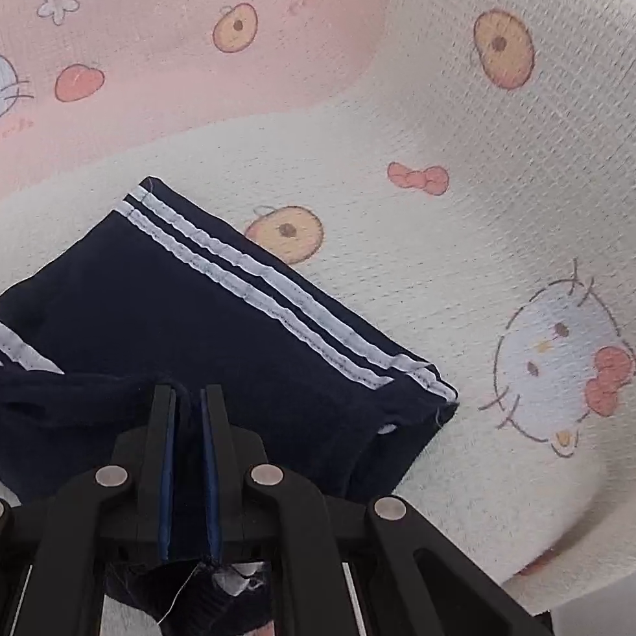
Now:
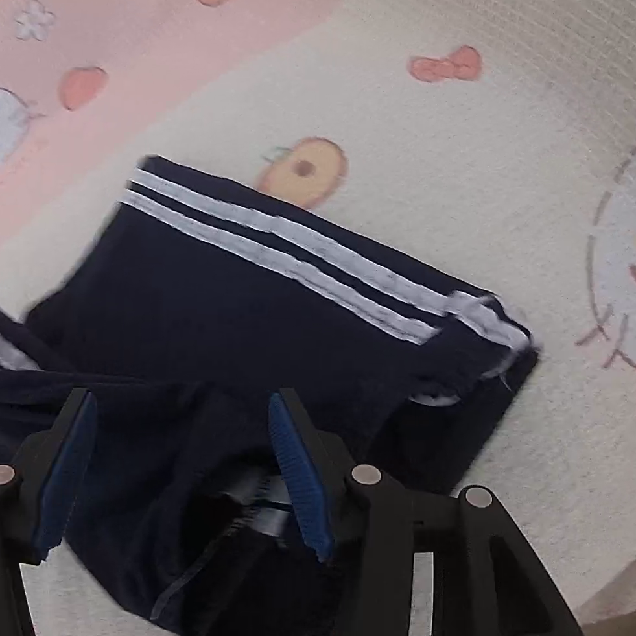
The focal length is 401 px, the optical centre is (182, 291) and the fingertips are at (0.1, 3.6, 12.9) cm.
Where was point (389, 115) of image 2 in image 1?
[363, 206]
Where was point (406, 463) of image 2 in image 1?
[352, 471]
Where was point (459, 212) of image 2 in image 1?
[404, 297]
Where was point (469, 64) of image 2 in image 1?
[437, 182]
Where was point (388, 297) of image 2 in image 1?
[347, 349]
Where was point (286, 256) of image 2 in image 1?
[271, 300]
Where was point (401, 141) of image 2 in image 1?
[369, 230]
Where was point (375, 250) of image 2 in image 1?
[341, 311]
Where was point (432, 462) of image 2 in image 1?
[371, 473]
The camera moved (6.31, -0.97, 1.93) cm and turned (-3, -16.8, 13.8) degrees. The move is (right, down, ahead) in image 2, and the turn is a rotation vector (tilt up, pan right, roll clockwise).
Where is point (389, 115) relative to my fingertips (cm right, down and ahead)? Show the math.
Same point in image 1: (363, 206)
Lens distortion: too large to triangulate
Estimated depth ≈ 20.7 cm
Right of the camera ≈ 12.9 cm
Down from the camera ≈ -10.9 cm
From the fingertips = (right, down, depth) - fingertips = (12.9, -10.9, 20.7) - (0.1, 3.6, 12.9) = (12.8, -14.5, 7.8) cm
Would the fingertips close on that exact spot? no
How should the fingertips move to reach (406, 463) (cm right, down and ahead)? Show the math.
Same point in image 1: (352, 471)
Lens distortion: noticeable, but triangulation still works here
With the camera's turn undone = (352, 471) rotated by (3, 16.8, -13.8) degrees = (556, 412)
Disparity in x = 556 - 406 = 150 px
Pixels from centre = 556 - 182 = 374 px
Depth = (focal length * move right - pixels from centre * move ahead) / disparity = (401 * 6.31 - 374 * 1.93) / 150 = (2530.31 - 721.82) / 150 = 1808.49 / 150 = 12.1 cm
Right of the camera ≈ 8.3 cm
Down from the camera ≈ 6.3 cm
From the fingertips = (right, down, depth) - fingertips = (8.3, 6.3, 12.1) - (0.1, 3.6, 12.9) = (8.2, 2.7, -0.8) cm
Would the fingertips close on that exact spot? no
